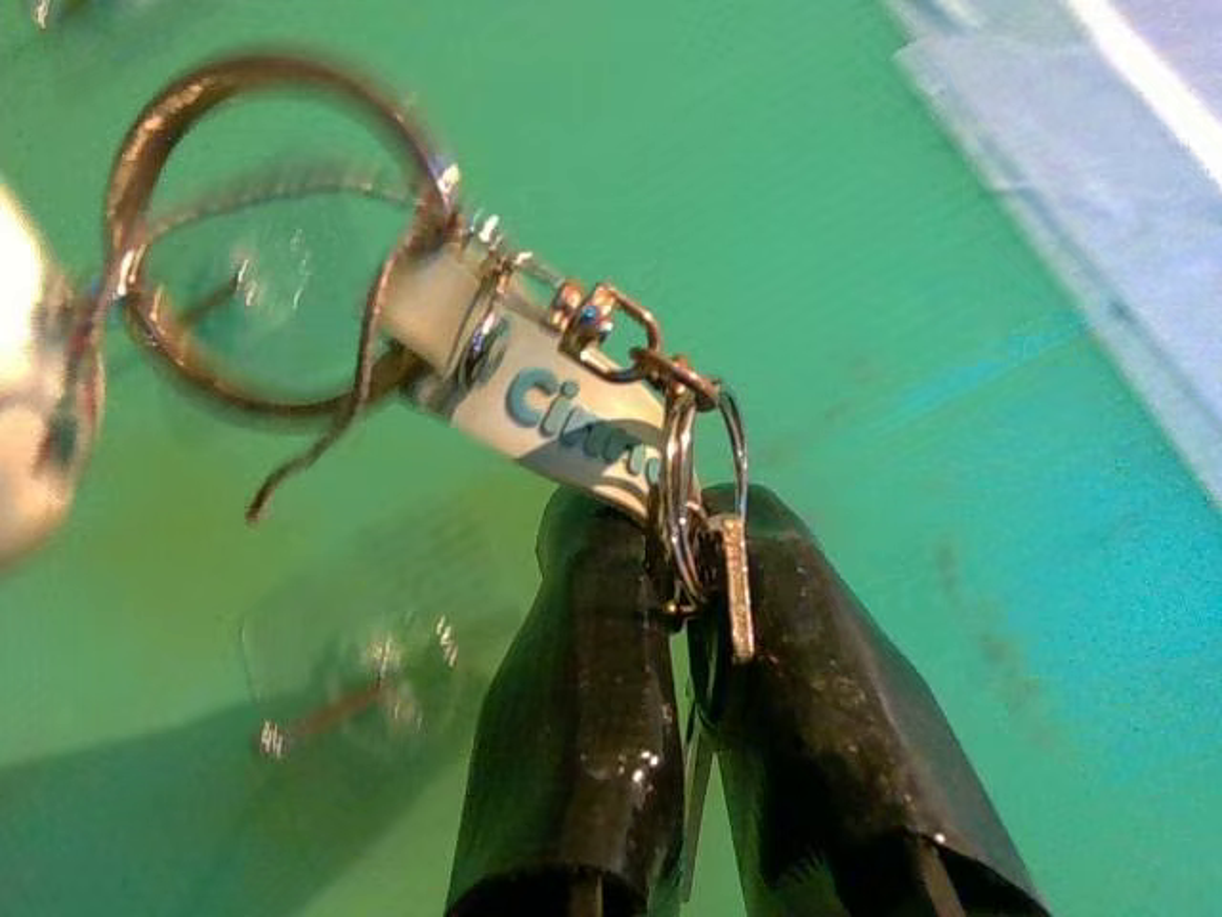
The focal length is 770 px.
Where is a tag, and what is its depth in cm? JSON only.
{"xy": [503, 383], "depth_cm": 8.1}
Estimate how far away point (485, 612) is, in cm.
13.0
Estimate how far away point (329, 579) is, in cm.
13.7
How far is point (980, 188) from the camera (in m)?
0.132
